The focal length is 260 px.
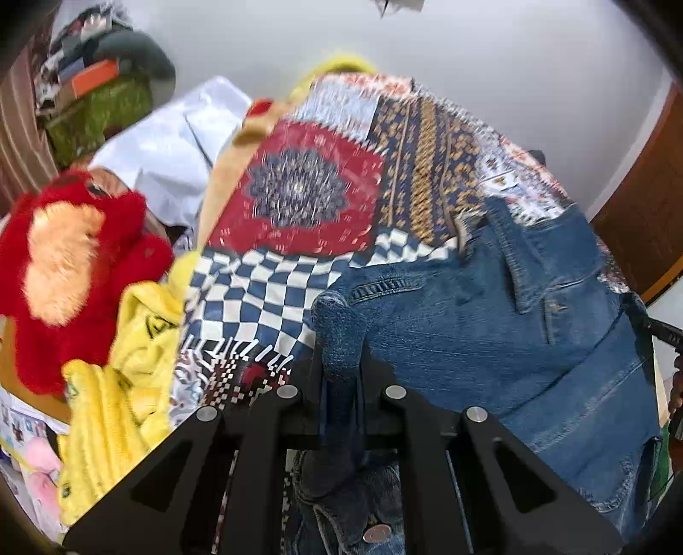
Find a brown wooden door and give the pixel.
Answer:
(645, 214)

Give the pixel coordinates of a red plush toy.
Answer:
[73,265]

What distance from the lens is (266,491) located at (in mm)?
39

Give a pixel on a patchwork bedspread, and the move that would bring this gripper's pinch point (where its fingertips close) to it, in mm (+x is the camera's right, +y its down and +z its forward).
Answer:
(307, 192), offset (-38, -127, 154)

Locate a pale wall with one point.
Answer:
(470, 56)

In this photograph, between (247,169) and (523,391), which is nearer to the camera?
(523,391)

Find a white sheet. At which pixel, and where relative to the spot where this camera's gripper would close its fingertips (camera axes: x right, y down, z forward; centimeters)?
(171, 154), offset (-31.8, -25.9, 24.5)

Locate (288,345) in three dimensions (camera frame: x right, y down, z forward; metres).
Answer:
(-0.035, 0.047, 0.167)

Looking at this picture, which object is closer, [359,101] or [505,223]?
[505,223]

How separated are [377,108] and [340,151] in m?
0.134

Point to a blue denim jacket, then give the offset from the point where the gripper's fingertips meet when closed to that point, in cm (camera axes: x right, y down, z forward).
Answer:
(491,325), offset (11.4, 0.4, 4.4)

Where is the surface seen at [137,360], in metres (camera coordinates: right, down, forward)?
(-0.191, 0.080, 0.179)

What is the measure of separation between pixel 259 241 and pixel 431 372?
0.180m

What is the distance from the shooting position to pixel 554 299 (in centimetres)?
18.4

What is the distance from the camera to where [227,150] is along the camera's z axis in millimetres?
313

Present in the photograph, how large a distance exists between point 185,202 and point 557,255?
1.733ft

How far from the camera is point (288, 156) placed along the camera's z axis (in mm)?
288

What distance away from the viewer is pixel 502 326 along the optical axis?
175mm

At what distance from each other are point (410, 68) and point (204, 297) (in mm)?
1266

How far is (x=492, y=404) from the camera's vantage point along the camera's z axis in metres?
0.143

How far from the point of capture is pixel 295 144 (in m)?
0.295

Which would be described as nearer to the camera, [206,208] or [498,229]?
[498,229]

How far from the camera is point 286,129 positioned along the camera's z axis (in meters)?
0.299
